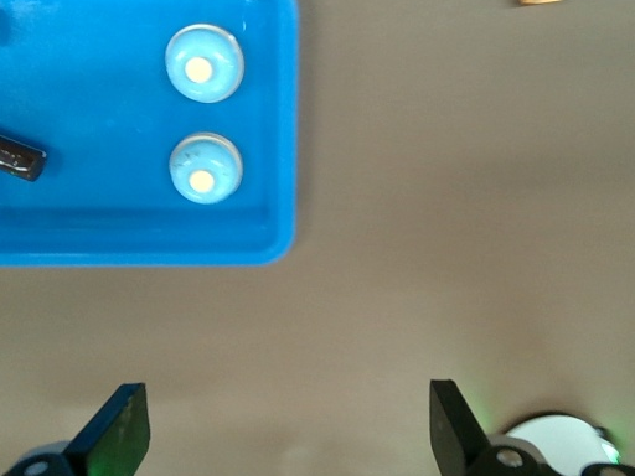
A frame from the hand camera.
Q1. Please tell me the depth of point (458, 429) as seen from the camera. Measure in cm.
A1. Approximately 12.1 centimeters

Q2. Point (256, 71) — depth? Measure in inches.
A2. Approximately 16.3 inches

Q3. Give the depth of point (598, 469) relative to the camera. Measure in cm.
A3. Approximately 10.2 centimeters

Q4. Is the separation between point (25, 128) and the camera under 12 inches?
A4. Nope

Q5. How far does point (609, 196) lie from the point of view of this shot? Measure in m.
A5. Approximately 0.493 meters

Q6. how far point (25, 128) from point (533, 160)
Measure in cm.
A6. Approximately 47.9 centimeters

